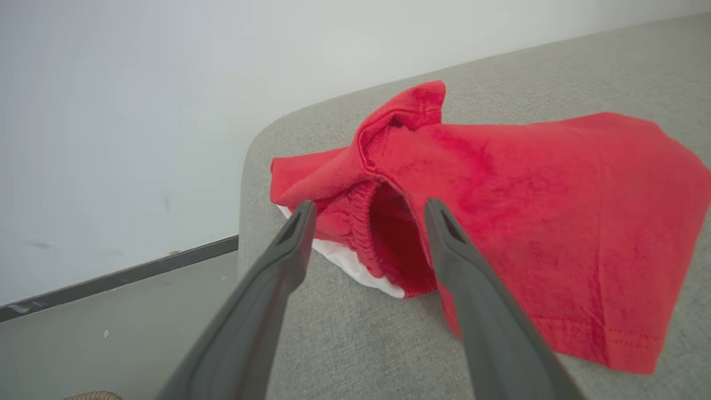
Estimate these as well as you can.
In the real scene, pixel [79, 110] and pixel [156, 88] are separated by 4.7 in, point to point.
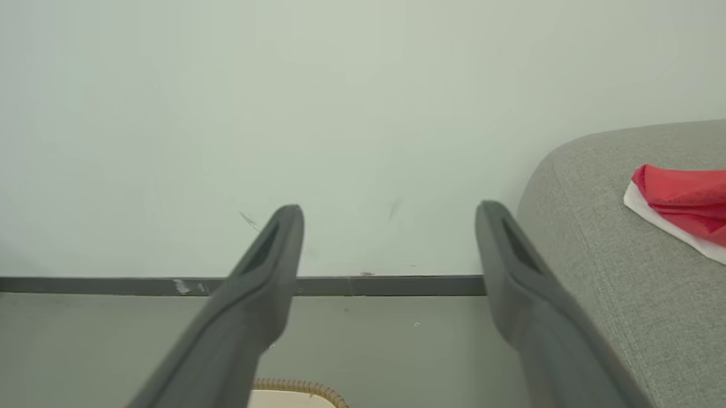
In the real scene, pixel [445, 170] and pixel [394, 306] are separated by 10.9 in, point to point.
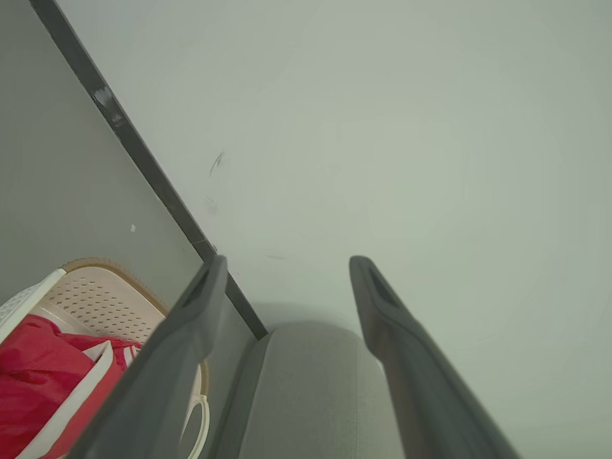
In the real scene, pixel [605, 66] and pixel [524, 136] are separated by 5.3 in, point to point.
